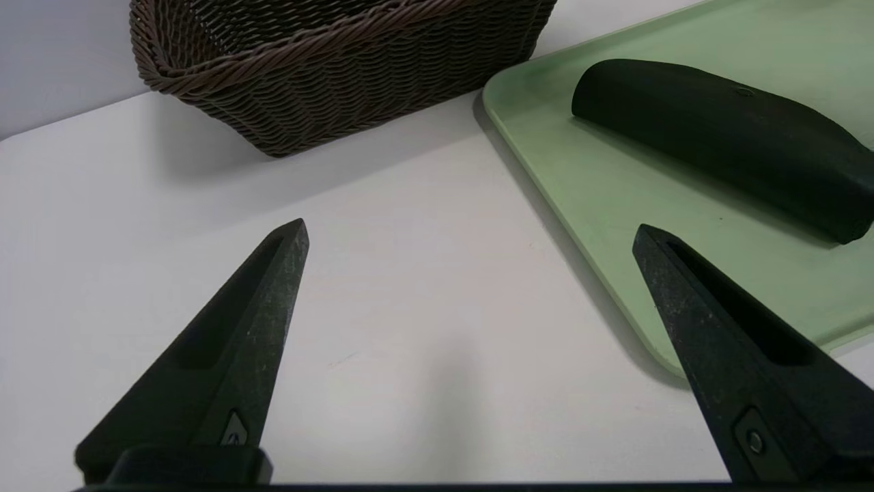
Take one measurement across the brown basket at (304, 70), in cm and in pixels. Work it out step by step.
Physical span ≈ 23.6 cm
Edges: (141, 78), (488, 78)
Span in the image = 488 - 141 = 347 px
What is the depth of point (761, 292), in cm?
23.1
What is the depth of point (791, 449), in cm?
6.6
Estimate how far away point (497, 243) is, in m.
0.274
